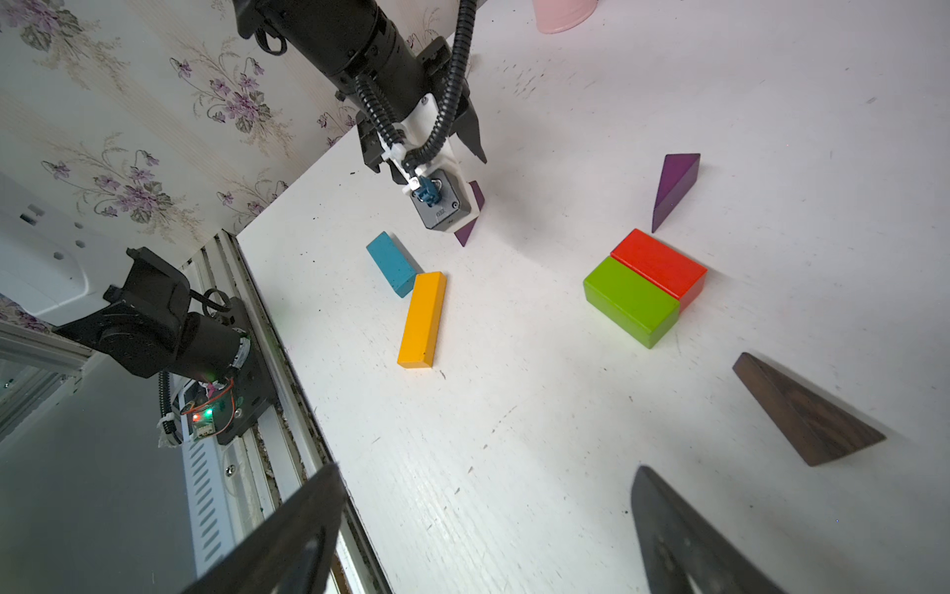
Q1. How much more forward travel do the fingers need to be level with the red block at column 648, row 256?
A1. 17.3 centimeters

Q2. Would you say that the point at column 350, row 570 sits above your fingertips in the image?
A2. no

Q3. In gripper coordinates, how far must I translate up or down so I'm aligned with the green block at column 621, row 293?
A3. 2.0 centimeters down

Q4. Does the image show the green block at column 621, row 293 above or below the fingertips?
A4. above

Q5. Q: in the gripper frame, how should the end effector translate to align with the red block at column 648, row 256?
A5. 12.6 centimeters to the right / 0.1 centimeters up

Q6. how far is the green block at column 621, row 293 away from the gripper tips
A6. 18.9 centimeters

